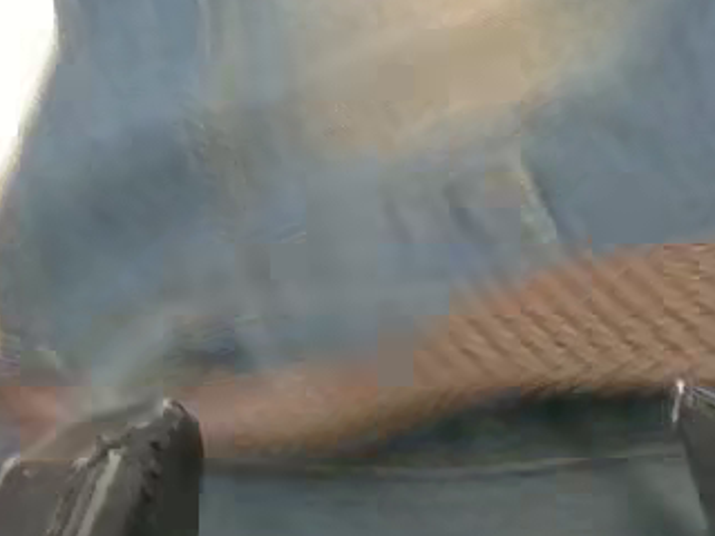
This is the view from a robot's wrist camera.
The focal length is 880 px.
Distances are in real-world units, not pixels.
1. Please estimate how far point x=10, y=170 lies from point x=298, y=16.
Roughly 10.9 cm.
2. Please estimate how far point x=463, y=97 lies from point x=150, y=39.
Roughly 13.3 cm.
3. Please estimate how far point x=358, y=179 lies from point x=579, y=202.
Roughly 6.4 cm.
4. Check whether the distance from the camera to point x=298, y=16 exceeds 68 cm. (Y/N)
N.
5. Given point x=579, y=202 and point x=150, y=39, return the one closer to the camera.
Point x=579, y=202.
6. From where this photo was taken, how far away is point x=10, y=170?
Roughly 29.5 cm.
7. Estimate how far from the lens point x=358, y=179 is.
Roughly 22.1 cm.
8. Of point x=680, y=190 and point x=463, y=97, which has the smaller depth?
Point x=680, y=190.
